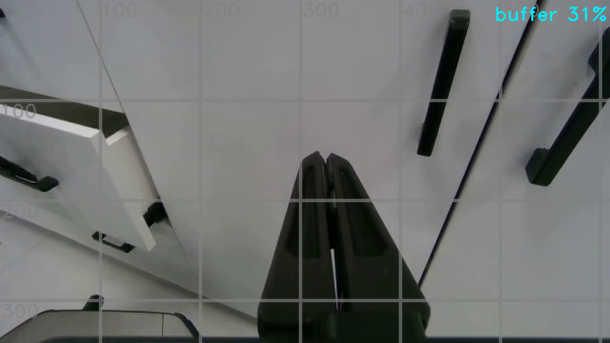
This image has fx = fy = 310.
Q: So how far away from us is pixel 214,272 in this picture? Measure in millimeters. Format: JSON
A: {"result_mm": 575}
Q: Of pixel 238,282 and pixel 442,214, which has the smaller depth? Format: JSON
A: {"result": "pixel 442,214"}
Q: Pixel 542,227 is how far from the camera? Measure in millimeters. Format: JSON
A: {"result_mm": 264}
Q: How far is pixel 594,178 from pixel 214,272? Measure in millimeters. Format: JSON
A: {"result_mm": 543}
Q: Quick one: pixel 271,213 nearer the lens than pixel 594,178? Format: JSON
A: {"result": false}
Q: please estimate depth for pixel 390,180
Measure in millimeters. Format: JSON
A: {"result_mm": 293}
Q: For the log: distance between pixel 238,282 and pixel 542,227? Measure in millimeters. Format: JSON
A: {"result_mm": 468}
